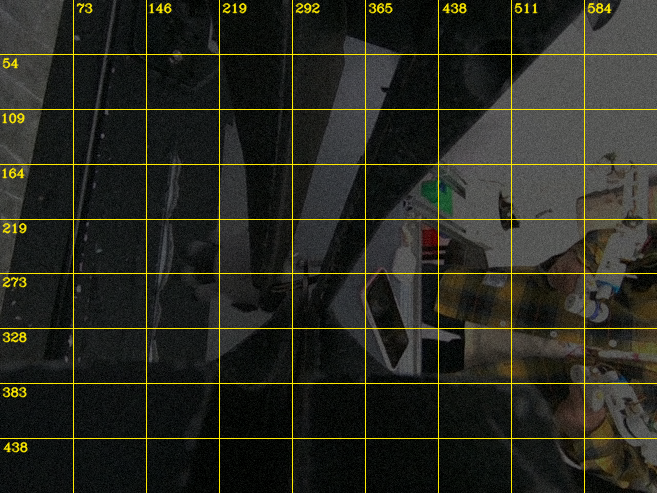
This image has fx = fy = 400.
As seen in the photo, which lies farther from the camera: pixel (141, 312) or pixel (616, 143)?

Pixel (616, 143)

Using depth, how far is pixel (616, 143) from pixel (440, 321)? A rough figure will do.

103 centimetres

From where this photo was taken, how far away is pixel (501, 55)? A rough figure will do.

6 centimetres

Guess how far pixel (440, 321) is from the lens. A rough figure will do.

104 centimetres

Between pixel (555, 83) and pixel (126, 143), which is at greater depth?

Pixel (555, 83)

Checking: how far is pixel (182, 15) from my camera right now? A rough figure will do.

37 centimetres

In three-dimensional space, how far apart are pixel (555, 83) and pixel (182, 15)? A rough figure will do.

116 centimetres

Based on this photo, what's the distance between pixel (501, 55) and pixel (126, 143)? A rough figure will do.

34 centimetres

